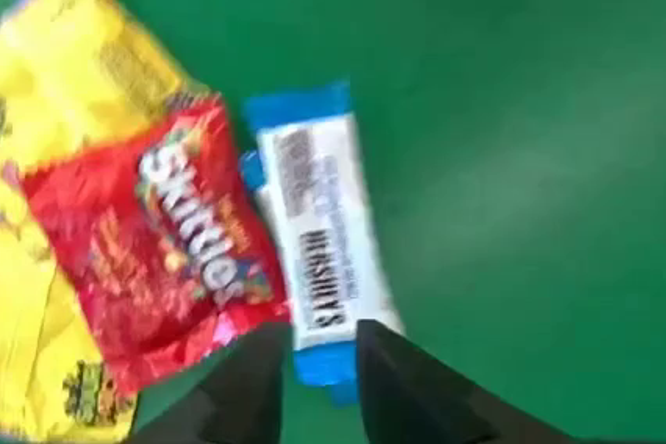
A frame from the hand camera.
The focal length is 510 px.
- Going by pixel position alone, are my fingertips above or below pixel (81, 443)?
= Above.
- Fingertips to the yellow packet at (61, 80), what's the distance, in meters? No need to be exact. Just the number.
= 0.13
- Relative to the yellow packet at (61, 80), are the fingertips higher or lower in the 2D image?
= Lower.
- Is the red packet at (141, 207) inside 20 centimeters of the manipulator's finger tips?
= Yes.
